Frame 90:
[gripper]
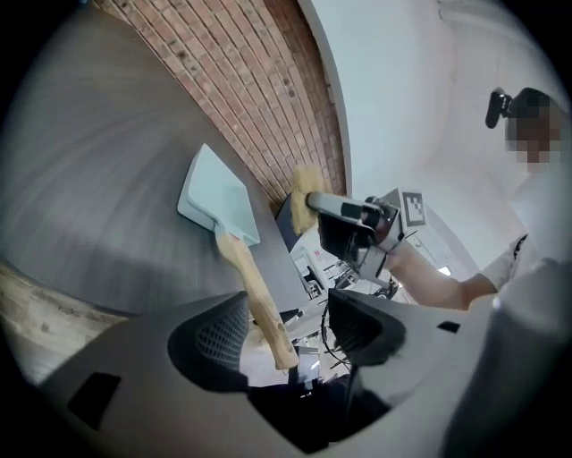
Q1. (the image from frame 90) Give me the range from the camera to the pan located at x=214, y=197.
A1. roughly 25.1 centimeters

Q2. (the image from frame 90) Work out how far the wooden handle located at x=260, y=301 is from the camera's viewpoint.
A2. roughly 12.6 centimeters

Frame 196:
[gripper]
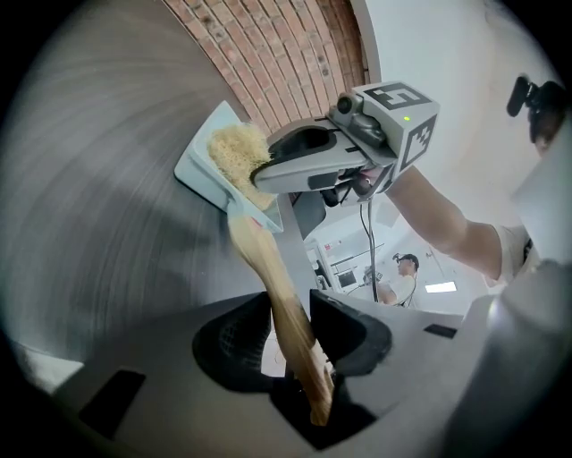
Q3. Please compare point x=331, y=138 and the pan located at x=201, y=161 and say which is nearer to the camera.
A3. the pan located at x=201, y=161

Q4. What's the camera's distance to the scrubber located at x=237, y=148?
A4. roughly 8.7 centimeters

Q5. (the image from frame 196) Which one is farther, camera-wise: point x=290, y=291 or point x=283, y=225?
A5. point x=283, y=225

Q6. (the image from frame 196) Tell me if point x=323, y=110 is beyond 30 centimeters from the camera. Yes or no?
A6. yes

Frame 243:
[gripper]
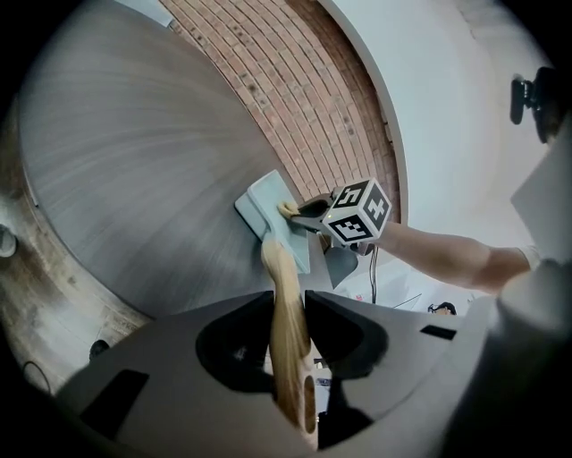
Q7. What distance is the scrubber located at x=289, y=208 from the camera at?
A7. roughly 30.7 centimeters

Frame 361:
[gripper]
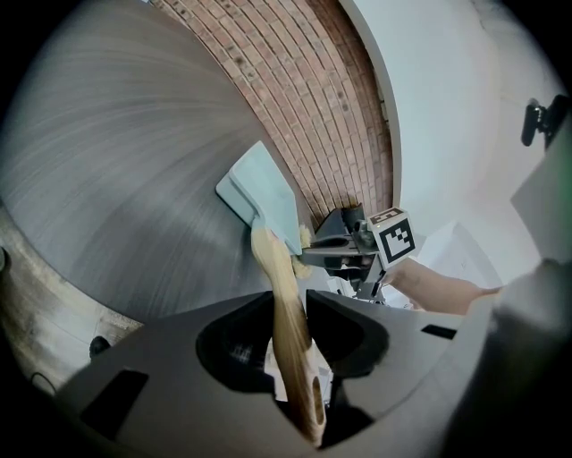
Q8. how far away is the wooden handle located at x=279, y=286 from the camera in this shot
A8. roughly 9.4 centimeters

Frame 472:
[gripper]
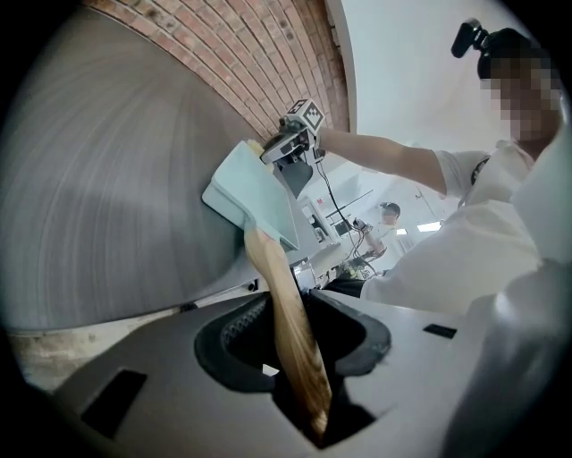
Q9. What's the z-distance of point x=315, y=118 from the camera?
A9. roughly 27.0 centimeters

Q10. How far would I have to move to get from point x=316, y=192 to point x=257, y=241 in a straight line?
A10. roughly 146.0 centimeters

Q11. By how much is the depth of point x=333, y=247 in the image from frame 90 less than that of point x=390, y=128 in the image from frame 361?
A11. 35.0 centimeters

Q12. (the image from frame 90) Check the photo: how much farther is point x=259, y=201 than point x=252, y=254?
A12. roughly 32.6 centimeters

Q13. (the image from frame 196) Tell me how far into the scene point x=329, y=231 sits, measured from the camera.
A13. roughly 131.8 centimeters

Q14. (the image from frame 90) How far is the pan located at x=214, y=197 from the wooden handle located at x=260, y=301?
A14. roughly 22.0 centimeters

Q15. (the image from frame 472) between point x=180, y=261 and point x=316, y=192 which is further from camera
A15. point x=316, y=192

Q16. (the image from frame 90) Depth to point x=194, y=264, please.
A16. roughly 13.5 centimeters

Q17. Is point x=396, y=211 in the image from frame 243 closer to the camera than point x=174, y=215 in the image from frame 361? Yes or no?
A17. no

